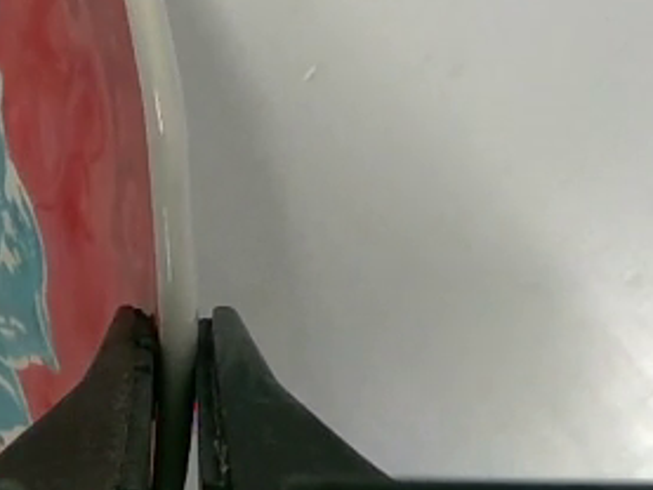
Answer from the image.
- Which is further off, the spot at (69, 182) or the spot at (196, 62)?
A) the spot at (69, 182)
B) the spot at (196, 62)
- B) the spot at (196, 62)
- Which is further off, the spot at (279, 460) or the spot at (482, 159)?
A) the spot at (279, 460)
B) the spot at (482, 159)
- B) the spot at (482, 159)
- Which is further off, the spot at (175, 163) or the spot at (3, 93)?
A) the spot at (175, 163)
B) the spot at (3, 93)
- B) the spot at (3, 93)
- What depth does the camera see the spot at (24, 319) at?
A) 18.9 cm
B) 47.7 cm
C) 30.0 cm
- A) 18.9 cm
